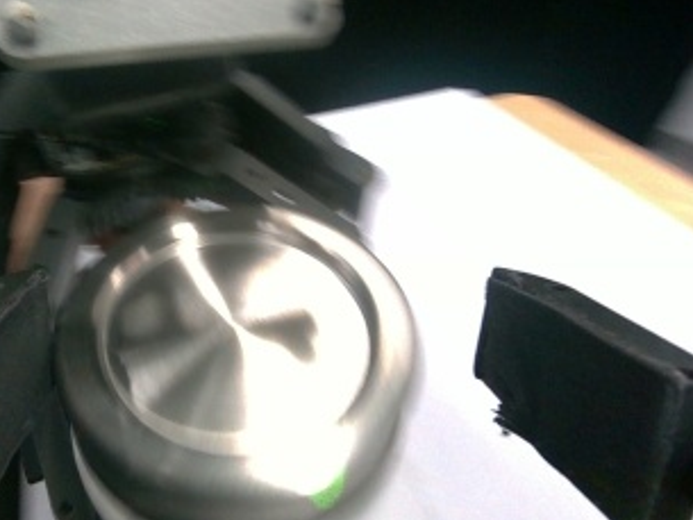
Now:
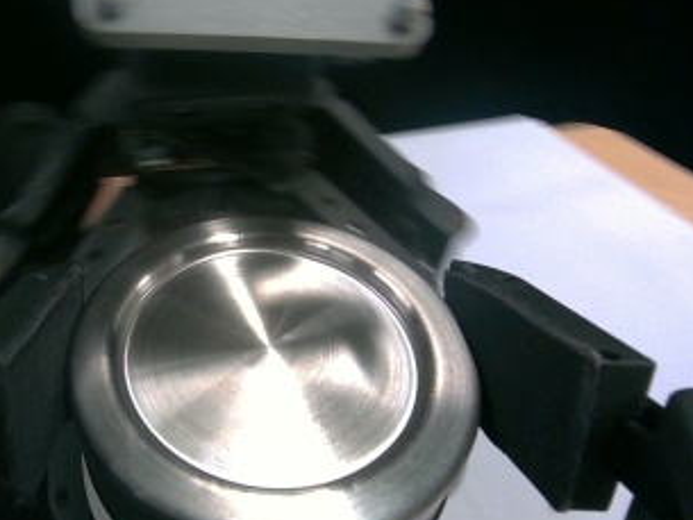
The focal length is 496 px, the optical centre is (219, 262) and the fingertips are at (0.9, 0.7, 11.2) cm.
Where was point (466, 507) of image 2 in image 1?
[402, 470]
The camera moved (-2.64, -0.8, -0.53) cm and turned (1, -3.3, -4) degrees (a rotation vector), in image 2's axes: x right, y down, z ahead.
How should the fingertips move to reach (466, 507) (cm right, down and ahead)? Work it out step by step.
In image 1: (402, 470)
Lens distortion: small
Corrected for the turn = (402, 470) rotated by (-1, 3.3, 4) degrees = (421, 499)
Shift in x = 421 - 466 = -45 px
Pixels from centre = 421 - 219 = 202 px
Depth = (focal length * move right - pixels from centre * move ahead) / shift = (496 * (-2.64) - 202 * (-0.53)) / (-45) = (-1309.44 - (-107.06)) / (-45) = -1202.38 / (-45) = 26.7 cm
Right of the camera ~ 13.5 cm
Down from the camera ~ 13.3 cm
Offset = (right, down, depth) - fingertips = (13.5, 13.3, 26.7) - (0.9, 0.7, 11.2) = (12.6, 12.6, 15.5) cm
Between the fingers? no
